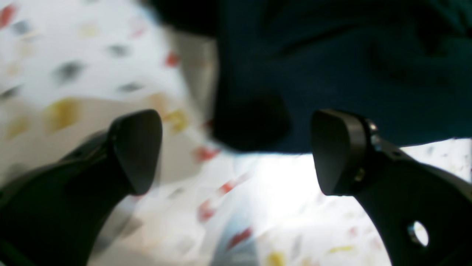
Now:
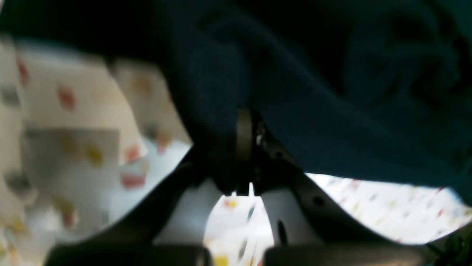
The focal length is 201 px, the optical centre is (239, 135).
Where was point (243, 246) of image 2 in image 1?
[298, 242]
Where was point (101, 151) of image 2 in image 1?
[181, 126]
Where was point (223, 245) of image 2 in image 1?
[279, 236]
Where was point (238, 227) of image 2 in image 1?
[293, 217]
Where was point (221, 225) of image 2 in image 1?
[278, 214]
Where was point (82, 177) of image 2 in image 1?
[161, 150]
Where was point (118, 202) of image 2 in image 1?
[189, 179]
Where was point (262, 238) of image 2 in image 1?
[315, 232]
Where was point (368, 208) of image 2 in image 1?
hidden
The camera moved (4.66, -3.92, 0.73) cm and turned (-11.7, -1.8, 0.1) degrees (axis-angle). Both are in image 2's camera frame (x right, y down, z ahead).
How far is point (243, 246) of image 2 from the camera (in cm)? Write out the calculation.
In image 1: (298, 242)
Lens distortion: small
With the camera's turn undone = (298, 242) rotated by (11.7, 1.8, -0.1) degrees = (300, 194)
Parallax in x = 300 - 243 = 57 px
Pixels from centre = 300 - 239 = 61 px
Depth = (focal length · move right - pixels from centre · move ahead) / parallax = (201 · 4.66 - 61 · 0.73) / 57 = (936.66 - 44.53) / 57 = 892.13 / 57 = 15.7 cm
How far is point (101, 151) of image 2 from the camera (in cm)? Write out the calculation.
In image 1: (181, 126)
Lens distortion: small
With the camera's turn undone = (181, 126) rotated by (11.7, 1.8, -0.1) degrees = (186, 84)
Parallax in x = 186 - 101 = 85 px
Pixels from centre = 186 - 239 = -53 px
Depth = (focal length · move right - pixels from centre · move ahead) / parallax = (201 · 4.66 - (-53) · 0.73) / 85 = (936.66 - (-38.69)) / 85 = 975.35 / 85 = 11.5 cm
